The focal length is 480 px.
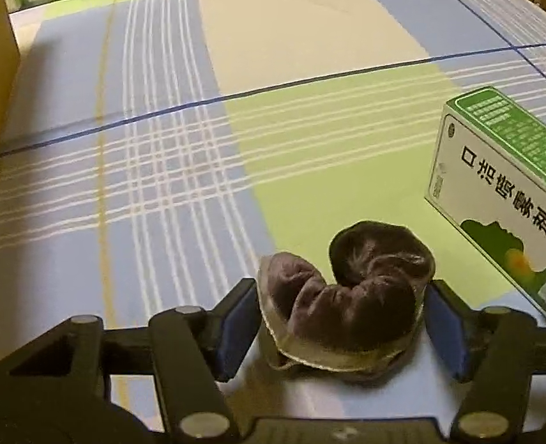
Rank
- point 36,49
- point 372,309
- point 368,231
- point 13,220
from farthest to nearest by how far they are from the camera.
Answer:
point 36,49
point 13,220
point 368,231
point 372,309

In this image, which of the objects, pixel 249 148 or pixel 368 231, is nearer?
pixel 368 231

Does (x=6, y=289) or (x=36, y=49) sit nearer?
(x=6, y=289)

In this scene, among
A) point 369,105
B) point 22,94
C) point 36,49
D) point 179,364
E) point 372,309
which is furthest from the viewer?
point 36,49

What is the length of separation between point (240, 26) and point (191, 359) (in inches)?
12.01

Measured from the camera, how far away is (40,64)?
32.0cm

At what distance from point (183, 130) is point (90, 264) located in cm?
9.7

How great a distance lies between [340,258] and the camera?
0.515 ft

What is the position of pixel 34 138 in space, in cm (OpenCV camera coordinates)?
(-15.0, -4.7, 26.6)

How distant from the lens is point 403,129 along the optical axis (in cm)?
25.6

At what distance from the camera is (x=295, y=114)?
0.27 meters

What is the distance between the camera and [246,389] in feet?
0.55

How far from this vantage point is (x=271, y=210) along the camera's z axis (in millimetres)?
223

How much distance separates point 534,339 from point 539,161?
0.10 m

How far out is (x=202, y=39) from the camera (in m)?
0.33

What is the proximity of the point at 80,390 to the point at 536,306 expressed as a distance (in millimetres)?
177

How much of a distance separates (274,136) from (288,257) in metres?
0.12

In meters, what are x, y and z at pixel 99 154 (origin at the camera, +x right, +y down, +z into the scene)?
(-0.099, -0.035, 0.254)

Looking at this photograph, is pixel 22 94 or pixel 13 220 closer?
pixel 13 220

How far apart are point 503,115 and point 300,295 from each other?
11.2 cm

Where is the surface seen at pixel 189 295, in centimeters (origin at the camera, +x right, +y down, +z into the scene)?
(-3.5, 3.1, 19.5)

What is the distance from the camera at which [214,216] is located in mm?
222

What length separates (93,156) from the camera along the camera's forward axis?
25.3cm
